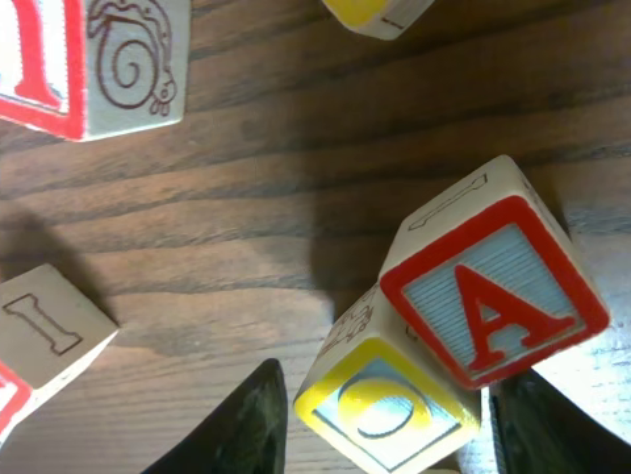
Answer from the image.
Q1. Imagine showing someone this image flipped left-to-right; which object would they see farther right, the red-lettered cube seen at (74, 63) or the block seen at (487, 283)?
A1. the red-lettered cube

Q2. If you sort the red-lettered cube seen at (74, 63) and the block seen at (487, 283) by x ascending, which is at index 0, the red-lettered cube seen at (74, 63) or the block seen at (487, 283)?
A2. the red-lettered cube

